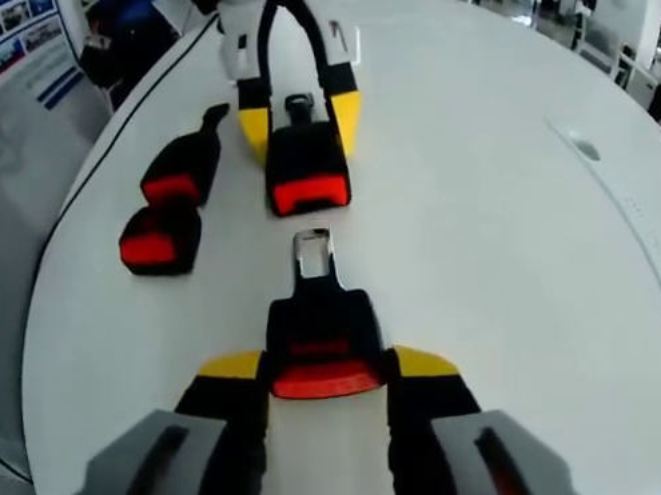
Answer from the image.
farthest of the spot at (354, 51) and the spot at (377, 59) = spot at (377, 59)
camera depth of the spot at (441, 52) (centimeters) = 33.7
point-to-point distance the spot at (394, 296)–the spot at (111, 112) (centimeters) = 217.3
Distance (the spot at (482, 183), the spot at (441, 52)) (centimeters) = 30.3
nearer item, the spot at (394, 296) vs the spot at (271, 456) = spot at (271, 456)
